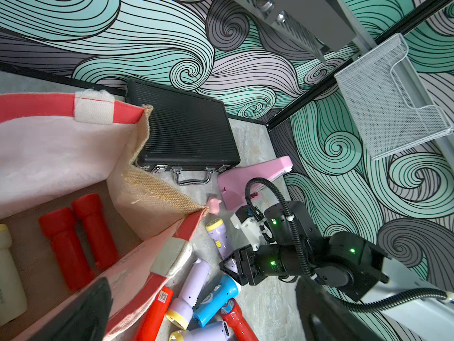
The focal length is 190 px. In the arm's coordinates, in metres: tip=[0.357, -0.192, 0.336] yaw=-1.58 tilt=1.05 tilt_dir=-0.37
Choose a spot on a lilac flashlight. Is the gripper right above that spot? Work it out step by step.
Lilac flashlight: at (178, 315)
Spot straight below the gripper: (135, 281)
Offset right in the image ~ 0.133 m
Offset up in the image ~ -0.055 m
Image right, in the arm's axes = (cos(yaw), sin(yaw)) = (cos(-1.58), sin(-1.58)) = (-0.009, -1.000)
Image up, in the arm's axes = (-sin(yaw), cos(yaw)) = (1.000, -0.009)
Move = offset right * image right + offset up * image up = 0.133 * (-0.009, -1.000) + (-0.055) * (1.000, -0.009) = (-0.056, -0.133) m
New position = tip + move = (0.357, -0.192) + (-0.056, -0.133) = (0.301, -0.325) m
Length of the move = sqrt((-0.056)**2 + (-0.133)**2) = 0.144 m
Lined up (within 0.02 m)? 0.144 >= 0.02, so no
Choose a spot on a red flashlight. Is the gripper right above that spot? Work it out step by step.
Red flashlight: at (229, 311)
Spot straight below the gripper: (135, 281)
Offset right in the image ~ 0.259 m
Offset up in the image ~ -0.058 m
Image right, in the arm's axes = (cos(yaw), sin(yaw)) = (cos(-1.58), sin(-1.58)) = (-0.009, -1.000)
Image up, in the arm's axes = (-sin(yaw), cos(yaw)) = (1.000, -0.009)
Move = offset right * image right + offset up * image up = 0.259 * (-0.009, -1.000) + (-0.058) * (1.000, -0.009) = (-0.060, -0.258) m
New position = tip + move = (0.357, -0.192) + (-0.060, -0.258) = (0.297, -0.450) m
Length of the move = sqrt((-0.060)**2 + (-0.258)**2) = 0.265 m
Lined up (within 0.02 m)? 0.265 >= 0.02, so no
